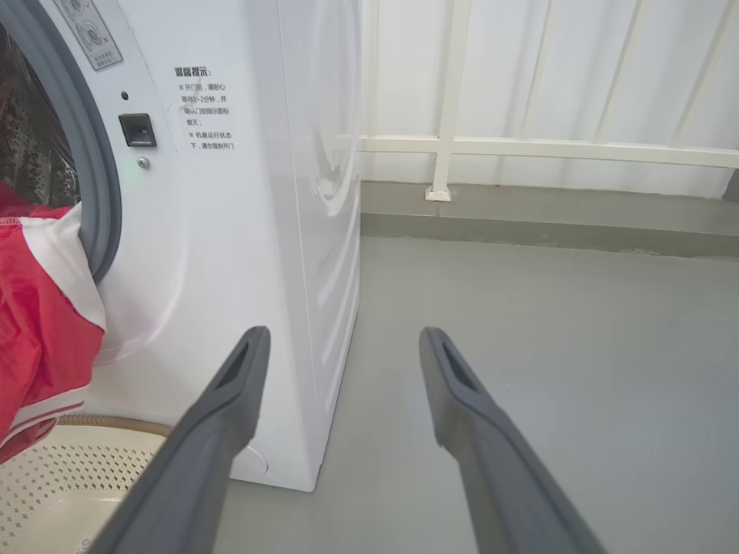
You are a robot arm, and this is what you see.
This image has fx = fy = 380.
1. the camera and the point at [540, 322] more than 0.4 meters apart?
Yep.
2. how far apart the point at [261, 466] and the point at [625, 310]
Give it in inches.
It's about 27.9 inches.
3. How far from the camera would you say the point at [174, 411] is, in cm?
38.0 centimeters or so.
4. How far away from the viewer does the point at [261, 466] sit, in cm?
Depth: 41.8 centimeters.
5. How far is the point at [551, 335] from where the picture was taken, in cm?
It's 70.0 centimeters away.
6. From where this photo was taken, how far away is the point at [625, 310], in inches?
The camera is 29.7 inches from the point at [625, 310].
